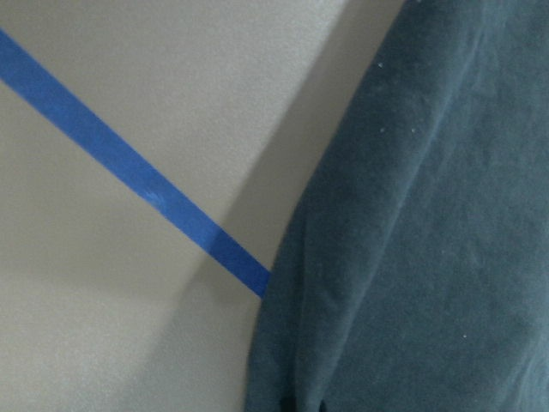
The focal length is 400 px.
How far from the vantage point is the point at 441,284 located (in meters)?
0.180

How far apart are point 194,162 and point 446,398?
160 mm

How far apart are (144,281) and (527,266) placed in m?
0.181

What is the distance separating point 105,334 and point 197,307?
3.2cm

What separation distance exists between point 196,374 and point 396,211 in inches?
3.85

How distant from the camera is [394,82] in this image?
0.468ft

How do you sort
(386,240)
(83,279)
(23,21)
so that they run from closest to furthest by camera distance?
(23,21) < (83,279) < (386,240)

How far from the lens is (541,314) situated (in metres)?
0.204

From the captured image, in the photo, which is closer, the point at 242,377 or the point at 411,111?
the point at 411,111

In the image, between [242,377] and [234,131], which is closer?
[234,131]

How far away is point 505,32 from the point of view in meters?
0.169

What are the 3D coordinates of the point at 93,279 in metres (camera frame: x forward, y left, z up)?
(0.128, 0.058, -0.023)

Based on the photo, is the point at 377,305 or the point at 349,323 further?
the point at 377,305

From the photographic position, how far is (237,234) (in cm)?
14.4

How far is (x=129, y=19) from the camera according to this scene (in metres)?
0.112

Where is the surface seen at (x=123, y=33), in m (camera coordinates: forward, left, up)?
(0.112, 0.043, 0.049)

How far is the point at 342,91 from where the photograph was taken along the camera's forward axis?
5.75 inches

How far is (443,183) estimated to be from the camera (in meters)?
0.171

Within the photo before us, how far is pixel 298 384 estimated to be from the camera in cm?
14.4

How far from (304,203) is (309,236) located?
0.012 metres

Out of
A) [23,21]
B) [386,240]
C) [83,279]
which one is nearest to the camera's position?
[23,21]

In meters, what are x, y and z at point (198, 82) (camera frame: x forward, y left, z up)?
(0.125, 0.024, 0.039)
